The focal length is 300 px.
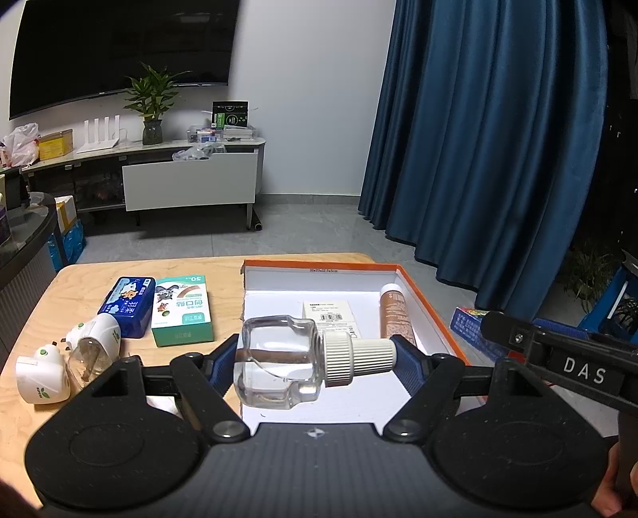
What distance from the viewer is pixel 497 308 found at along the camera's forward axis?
111.1 centimetres

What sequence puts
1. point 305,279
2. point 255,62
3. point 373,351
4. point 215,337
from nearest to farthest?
point 373,351, point 215,337, point 305,279, point 255,62

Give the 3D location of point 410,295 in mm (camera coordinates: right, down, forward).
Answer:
(131, 32, 406)

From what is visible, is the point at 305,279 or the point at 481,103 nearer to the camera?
the point at 305,279

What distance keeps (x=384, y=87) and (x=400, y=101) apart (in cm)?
19.8

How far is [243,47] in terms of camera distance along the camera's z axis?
1.266m

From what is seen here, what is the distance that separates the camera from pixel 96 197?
1166 mm

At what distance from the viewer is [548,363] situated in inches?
4.13

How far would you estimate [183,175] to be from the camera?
1156 millimetres

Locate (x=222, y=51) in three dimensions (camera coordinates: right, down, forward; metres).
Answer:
(-0.506, -1.188, 1.206)

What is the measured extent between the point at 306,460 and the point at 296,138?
1.833 m

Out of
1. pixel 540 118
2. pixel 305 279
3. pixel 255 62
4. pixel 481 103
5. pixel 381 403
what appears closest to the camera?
pixel 381 403

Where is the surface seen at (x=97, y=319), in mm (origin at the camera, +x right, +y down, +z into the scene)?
(-239, 51, 256)

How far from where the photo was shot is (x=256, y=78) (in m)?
1.393

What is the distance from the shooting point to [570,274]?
1476 millimetres

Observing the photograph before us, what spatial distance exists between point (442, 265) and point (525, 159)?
621mm

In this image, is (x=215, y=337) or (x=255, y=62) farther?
(x=255, y=62)

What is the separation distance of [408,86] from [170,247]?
4.837 ft

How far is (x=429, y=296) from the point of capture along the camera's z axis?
1.202 m

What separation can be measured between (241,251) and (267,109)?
2.857 ft

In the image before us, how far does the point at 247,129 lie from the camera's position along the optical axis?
1.416 metres

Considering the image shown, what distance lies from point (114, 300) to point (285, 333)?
0.302 meters

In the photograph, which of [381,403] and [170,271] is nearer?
[381,403]
